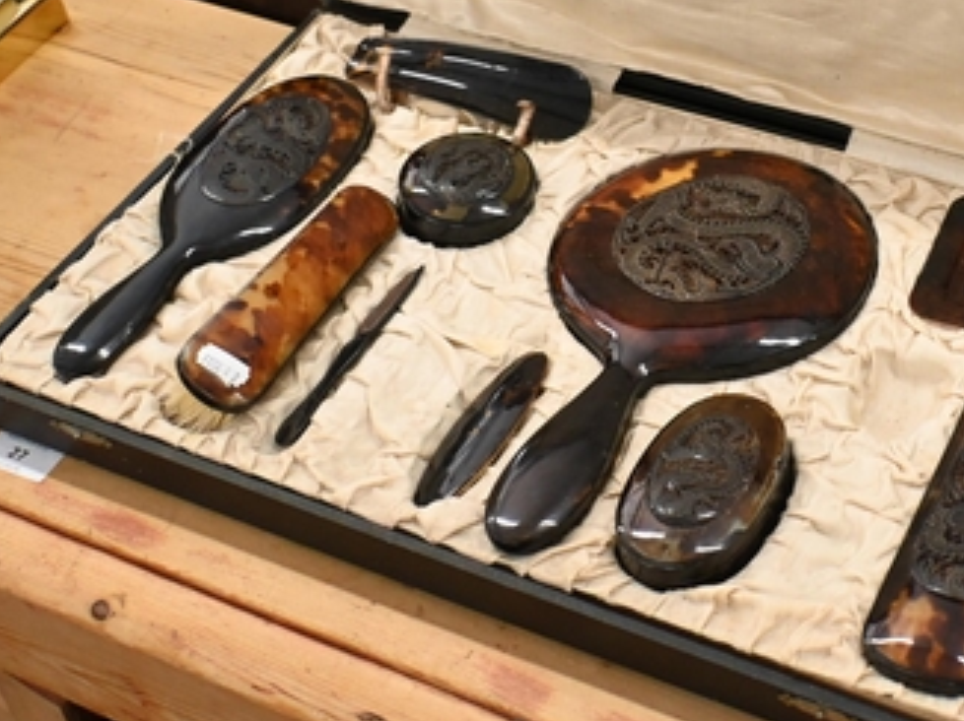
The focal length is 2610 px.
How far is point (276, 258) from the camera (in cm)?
142.5
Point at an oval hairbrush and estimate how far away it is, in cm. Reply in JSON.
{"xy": [229, 202], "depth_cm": 146.6}
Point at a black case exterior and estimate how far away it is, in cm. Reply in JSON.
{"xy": [595, 619], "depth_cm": 127.4}
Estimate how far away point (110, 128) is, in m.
1.627
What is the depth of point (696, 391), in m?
1.370
